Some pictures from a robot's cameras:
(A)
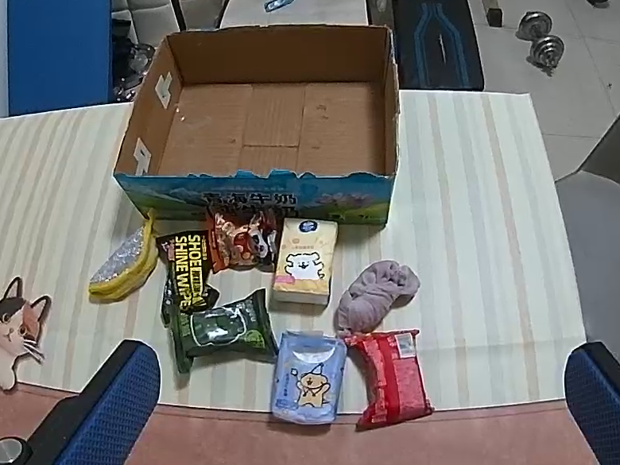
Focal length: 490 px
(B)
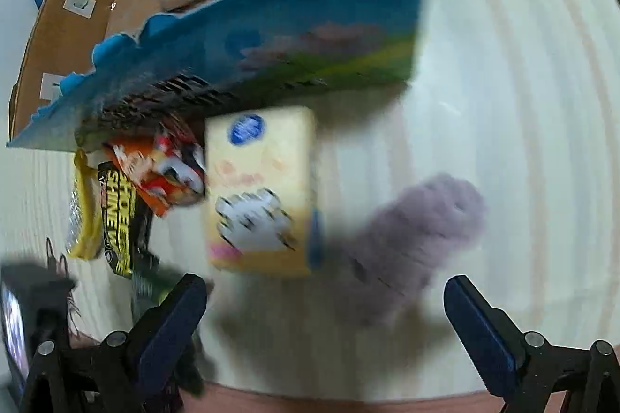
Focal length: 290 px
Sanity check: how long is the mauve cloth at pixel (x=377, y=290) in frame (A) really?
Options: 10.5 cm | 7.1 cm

10.5 cm

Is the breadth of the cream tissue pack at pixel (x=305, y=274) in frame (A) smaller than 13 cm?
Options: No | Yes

Yes

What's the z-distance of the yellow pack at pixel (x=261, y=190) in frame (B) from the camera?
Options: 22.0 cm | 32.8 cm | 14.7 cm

14.7 cm

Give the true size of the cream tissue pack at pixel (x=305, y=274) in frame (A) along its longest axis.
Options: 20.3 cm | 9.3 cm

9.3 cm

